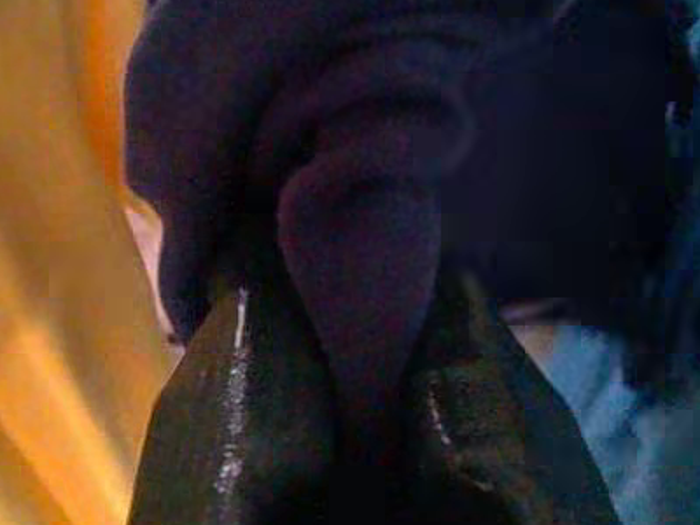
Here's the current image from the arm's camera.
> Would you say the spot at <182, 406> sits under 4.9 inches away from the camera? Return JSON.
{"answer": true}
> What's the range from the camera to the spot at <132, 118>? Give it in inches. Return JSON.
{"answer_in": 3.3}
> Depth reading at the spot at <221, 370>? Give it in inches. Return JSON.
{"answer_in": 2.5}
